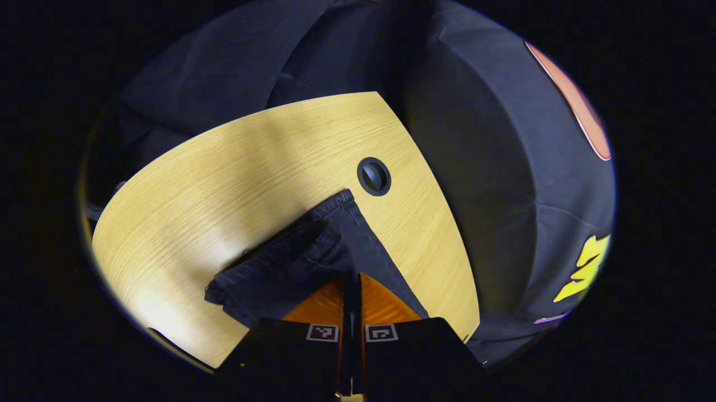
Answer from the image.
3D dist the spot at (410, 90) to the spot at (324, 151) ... 8.8 in.
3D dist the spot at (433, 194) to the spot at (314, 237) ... 9.5 in.
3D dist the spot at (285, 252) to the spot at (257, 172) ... 3.4 in.
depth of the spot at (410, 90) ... 10.1 in.
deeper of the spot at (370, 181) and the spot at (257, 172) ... The spot at (370, 181).
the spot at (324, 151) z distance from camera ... 7.6 in.
